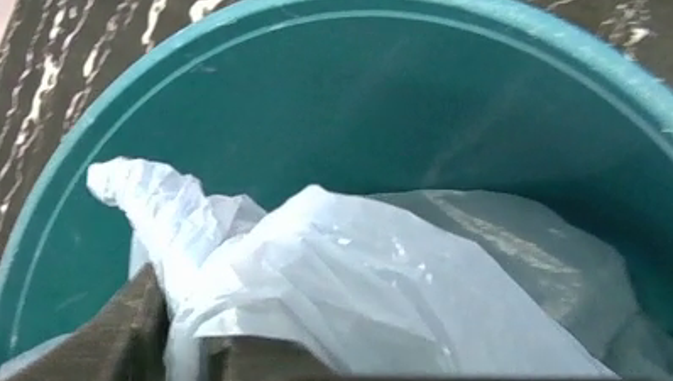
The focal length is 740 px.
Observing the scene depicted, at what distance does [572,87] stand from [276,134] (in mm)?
118

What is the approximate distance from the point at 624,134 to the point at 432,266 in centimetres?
7.4

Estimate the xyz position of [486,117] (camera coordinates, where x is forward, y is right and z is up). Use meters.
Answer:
(0.238, 0.045, 0.023)

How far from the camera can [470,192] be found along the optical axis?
30.4 centimetres

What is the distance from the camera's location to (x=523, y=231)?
0.979 feet

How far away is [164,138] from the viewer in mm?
256

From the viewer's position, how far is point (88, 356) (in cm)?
9.0

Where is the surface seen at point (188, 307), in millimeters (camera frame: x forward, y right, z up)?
(112, -23, -18)

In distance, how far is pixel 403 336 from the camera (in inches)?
4.59

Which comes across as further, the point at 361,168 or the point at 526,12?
the point at 361,168

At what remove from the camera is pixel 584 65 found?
0.169 meters

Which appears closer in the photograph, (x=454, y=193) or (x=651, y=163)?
(x=651, y=163)

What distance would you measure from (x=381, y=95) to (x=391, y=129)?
2.3 cm

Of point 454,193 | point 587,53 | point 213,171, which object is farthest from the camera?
point 454,193

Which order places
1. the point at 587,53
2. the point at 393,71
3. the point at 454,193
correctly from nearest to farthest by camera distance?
the point at 587,53, the point at 393,71, the point at 454,193

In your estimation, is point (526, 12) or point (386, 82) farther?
point (386, 82)

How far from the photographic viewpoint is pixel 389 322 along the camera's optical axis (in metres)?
0.116

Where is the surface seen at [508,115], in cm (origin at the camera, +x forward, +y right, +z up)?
(23.1, 5.0, 2.2)

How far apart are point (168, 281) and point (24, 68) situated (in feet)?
2.154

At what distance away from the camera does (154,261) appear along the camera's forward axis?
0.429 feet

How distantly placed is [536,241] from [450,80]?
10.1cm

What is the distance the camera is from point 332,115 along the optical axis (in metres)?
0.262

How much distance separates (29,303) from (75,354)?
182mm
